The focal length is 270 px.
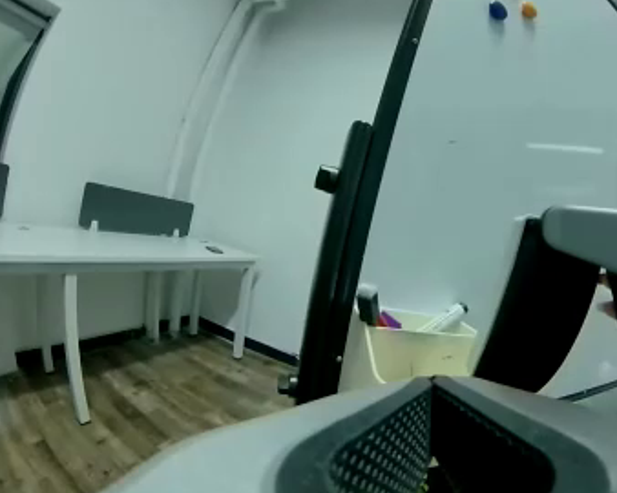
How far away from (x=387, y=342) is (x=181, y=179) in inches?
87.72

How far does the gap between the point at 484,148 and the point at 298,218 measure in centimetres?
176.6

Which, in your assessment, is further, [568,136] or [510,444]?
[568,136]

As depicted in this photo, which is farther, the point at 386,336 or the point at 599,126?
the point at 599,126

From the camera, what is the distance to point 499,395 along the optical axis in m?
0.073

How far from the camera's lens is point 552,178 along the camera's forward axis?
25.6cm

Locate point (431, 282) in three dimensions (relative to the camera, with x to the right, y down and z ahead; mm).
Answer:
(123, 38, 260)

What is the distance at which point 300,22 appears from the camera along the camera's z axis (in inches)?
78.73

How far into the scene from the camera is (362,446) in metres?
0.066

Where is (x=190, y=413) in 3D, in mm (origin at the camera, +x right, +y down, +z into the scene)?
(-673, 850, 1399)

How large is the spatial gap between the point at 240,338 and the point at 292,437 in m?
2.236

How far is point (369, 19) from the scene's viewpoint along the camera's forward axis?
69.57 inches

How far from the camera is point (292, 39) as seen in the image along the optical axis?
201.8cm

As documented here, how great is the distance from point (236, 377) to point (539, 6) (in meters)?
2.184

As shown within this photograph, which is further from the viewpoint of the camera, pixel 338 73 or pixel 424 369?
pixel 338 73

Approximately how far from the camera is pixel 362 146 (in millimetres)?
240

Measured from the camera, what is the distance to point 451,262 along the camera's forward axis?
259 mm

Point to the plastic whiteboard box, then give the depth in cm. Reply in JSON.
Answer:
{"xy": [402, 358], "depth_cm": 21.2}
